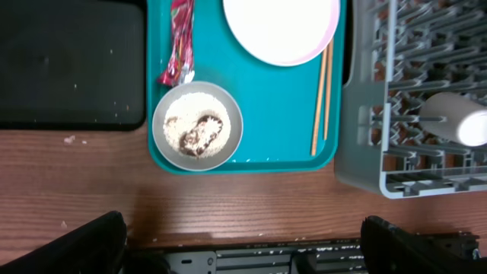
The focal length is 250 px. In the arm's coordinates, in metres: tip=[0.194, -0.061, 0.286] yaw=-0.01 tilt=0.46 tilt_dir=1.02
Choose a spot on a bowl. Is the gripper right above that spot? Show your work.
Bowl: at (192, 164)
Going straight down, the gripper lands at: (197, 148)
Gap right in the picture ≈ -0.008 m
Gap up in the picture ≈ -0.021 m
Picture right, in the arm's axes = (cos(yaw), sin(yaw)) = (cos(-0.01), sin(-0.01)) = (1.000, -0.010)
Picture up, in the arm's axes = (-sin(yaw), cos(yaw)) = (0.010, 1.000)
Move = gap right × picture right + gap up × picture up = -0.008 × (1.000, -0.010) + (-0.021) × (0.010, 1.000) = (-0.008, -0.021) m
New position = tip + move = (0.194, -0.061) + (-0.008, -0.021) = (0.186, -0.082) m
Length of the move = √((-0.008)² + (-0.021)²) = 0.022 m
Lined up (within 0.02 m)? 0.022 ≥ 0.02, so no
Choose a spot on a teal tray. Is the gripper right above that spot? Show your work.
Teal tray: at (272, 90)
Going straight down, the gripper lands at: (197, 148)
Gap right in the picture ≈ 0.121 m
Gap up in the picture ≈ 0.088 m
Picture right, in the arm's axes = (cos(yaw), sin(yaw)) = (cos(-0.01), sin(-0.01)) = (1.000, -0.010)
Picture up, in the arm's axes = (-sin(yaw), cos(yaw)) = (0.010, 1.000)
Move = gap right × picture right + gap up × picture up = 0.121 × (1.000, -0.010) + 0.088 × (0.010, 1.000) = (0.122, 0.087) m
New position = tip + move = (0.194, -0.061) + (0.122, 0.087) = (0.316, 0.026) m
Length of the move = √(0.122² + 0.087²) = 0.150 m
Lined up (within 0.02 m)? 0.150 ≥ 0.02, so no
